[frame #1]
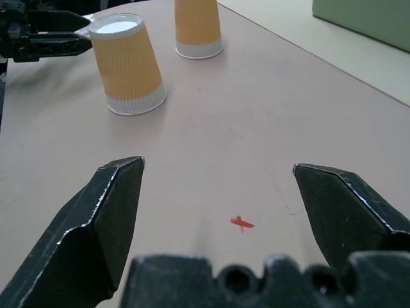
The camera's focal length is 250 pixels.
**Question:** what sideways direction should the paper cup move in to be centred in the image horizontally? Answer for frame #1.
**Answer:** right

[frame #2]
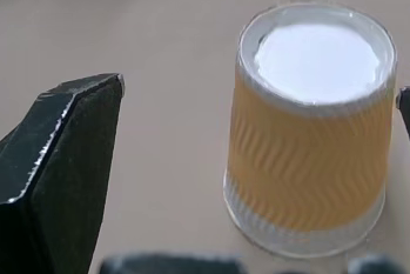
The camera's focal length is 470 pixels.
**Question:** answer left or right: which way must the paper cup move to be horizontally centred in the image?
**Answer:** left

